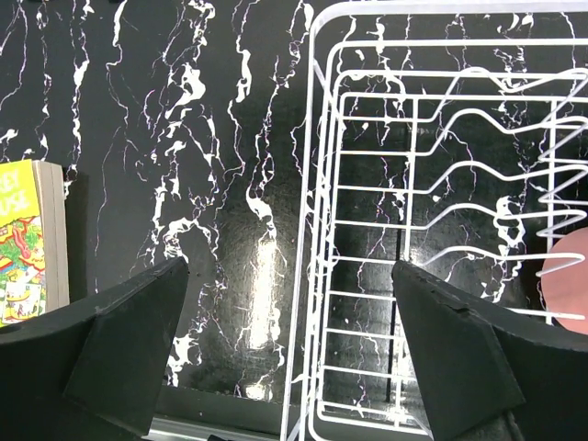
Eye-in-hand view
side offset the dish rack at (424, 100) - right 12 centimeters
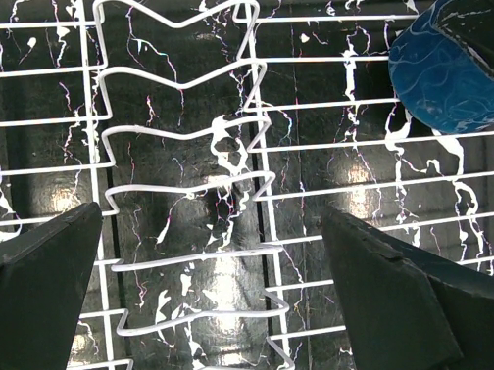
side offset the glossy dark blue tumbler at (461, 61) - right 14 centimeters
